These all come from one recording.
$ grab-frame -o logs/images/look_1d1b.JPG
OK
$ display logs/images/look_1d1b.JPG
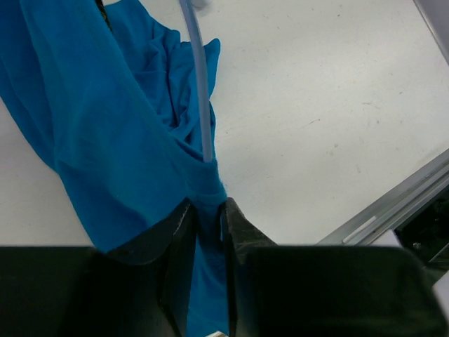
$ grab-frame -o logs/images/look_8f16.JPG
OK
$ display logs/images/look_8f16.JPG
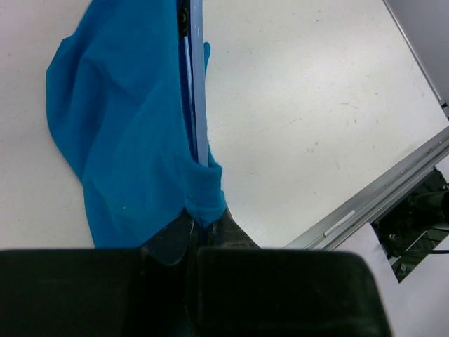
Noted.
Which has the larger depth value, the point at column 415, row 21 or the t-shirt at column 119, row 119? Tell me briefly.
The point at column 415, row 21 is deeper.
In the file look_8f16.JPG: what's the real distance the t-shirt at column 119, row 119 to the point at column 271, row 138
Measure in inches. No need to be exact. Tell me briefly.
My estimate is 9 inches.
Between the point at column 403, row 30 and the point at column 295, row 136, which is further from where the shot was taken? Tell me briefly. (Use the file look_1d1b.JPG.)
The point at column 403, row 30.
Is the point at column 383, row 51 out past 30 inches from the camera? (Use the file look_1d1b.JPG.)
no
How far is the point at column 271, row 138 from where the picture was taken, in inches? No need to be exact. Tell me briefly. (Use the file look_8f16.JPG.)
Maybe 17 inches.
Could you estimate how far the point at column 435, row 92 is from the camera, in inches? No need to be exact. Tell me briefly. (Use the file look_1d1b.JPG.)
The point at column 435, row 92 sits about 20 inches away.
